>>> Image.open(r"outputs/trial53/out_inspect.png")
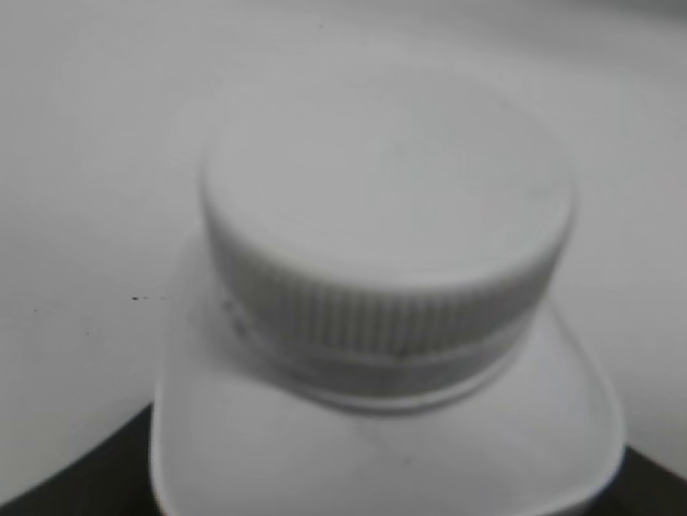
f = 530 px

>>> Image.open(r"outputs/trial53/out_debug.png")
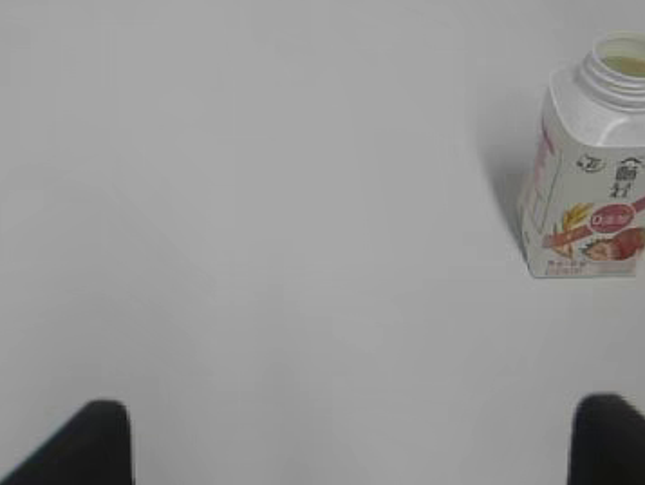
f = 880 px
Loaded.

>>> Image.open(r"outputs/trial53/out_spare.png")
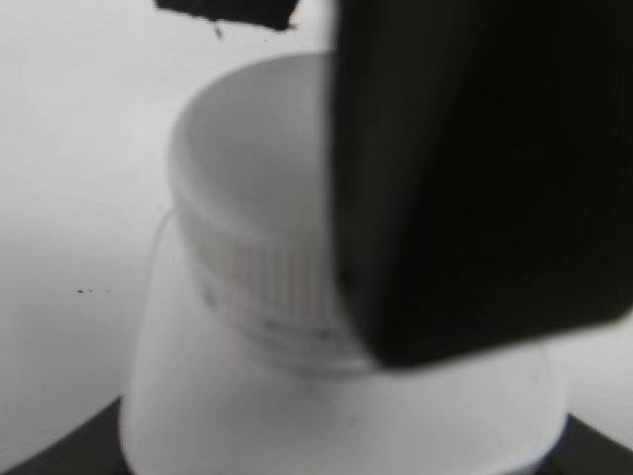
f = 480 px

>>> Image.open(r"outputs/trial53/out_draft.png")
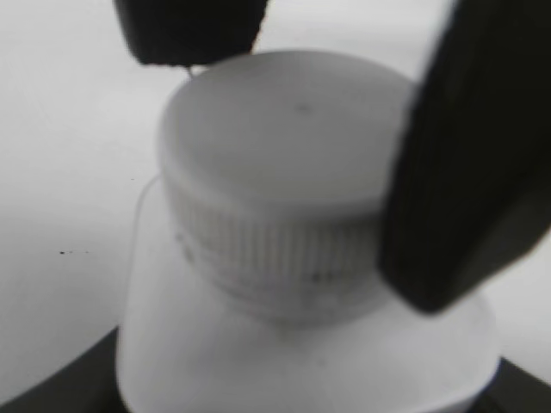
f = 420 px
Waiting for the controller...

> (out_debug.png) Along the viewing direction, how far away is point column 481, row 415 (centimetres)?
39.2
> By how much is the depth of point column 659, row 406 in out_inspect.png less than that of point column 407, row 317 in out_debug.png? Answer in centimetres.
25.5
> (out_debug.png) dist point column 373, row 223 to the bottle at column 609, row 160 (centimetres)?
13.8
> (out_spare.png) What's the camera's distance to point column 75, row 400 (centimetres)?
13.3
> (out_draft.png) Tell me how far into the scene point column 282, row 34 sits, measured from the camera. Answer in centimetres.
31.0
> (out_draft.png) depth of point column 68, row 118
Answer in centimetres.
20.3
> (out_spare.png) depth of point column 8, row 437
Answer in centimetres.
12.0
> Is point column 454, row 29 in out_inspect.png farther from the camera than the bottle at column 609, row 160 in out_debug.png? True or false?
False.
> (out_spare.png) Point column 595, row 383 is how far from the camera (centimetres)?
16.7
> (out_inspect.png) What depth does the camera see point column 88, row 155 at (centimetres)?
20.5
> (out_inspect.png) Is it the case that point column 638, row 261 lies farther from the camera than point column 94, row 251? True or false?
True.
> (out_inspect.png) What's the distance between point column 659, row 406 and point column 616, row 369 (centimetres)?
1.6
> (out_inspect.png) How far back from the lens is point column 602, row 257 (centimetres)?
20.9
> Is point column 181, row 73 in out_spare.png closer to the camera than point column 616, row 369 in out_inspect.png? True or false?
False.
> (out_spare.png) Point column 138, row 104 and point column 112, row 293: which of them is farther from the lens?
point column 138, row 104
